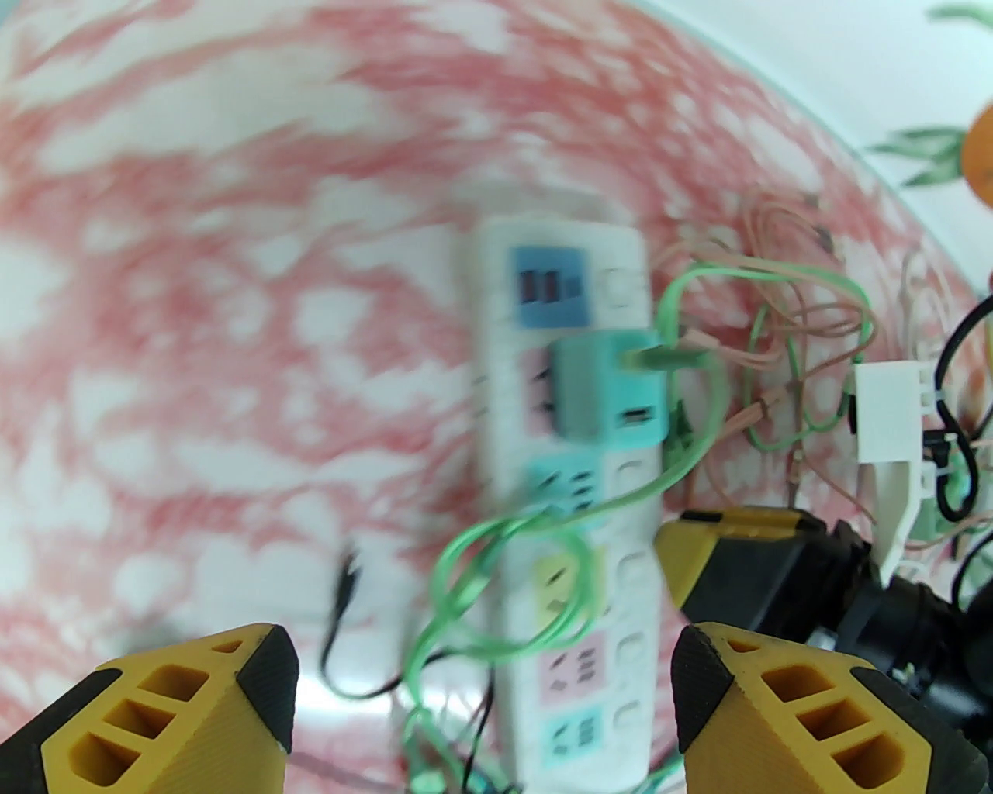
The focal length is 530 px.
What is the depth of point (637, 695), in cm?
22.2
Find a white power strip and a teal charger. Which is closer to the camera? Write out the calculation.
White power strip: at (577, 709), depth: about 21.1 cm
Teal charger: at (608, 403), depth: about 16.6 cm
Comparison: 16.6 < 21.1
Closer: teal charger
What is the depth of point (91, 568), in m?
0.175
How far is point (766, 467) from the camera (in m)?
0.284
